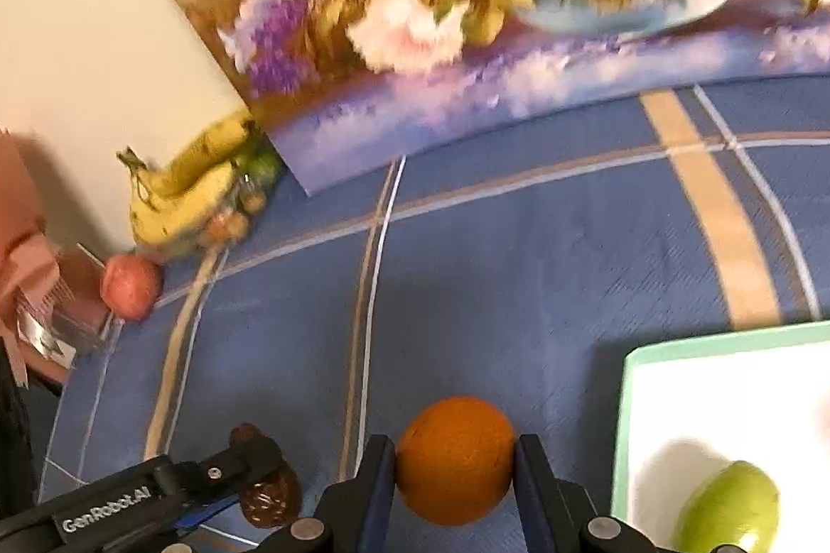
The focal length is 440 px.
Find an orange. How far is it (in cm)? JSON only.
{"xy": [457, 451], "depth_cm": 11.4}
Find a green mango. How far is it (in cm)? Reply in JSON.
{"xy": [733, 509], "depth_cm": 11.2}
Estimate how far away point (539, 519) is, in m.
0.088
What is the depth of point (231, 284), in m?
0.358
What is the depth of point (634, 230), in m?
0.211
